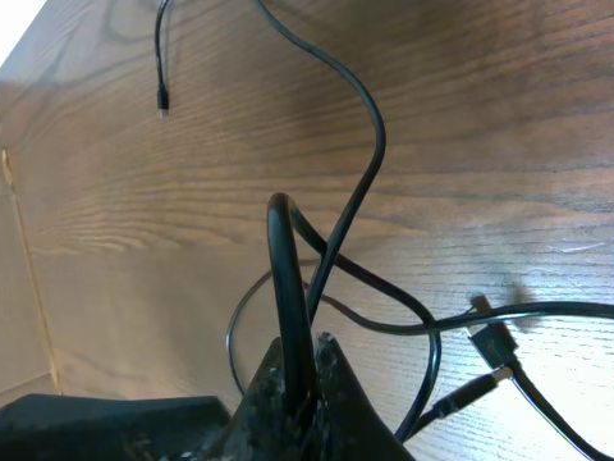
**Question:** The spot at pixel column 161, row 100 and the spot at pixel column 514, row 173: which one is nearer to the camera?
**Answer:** The spot at pixel column 514, row 173

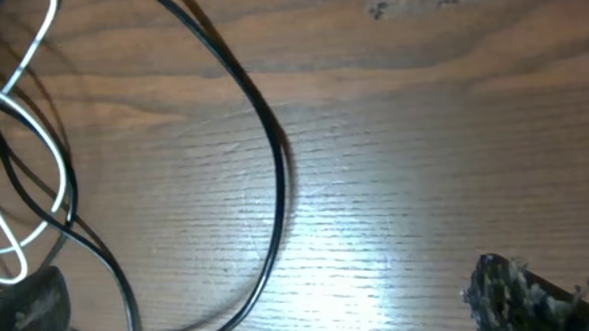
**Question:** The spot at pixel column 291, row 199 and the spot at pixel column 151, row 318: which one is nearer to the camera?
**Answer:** The spot at pixel column 291, row 199

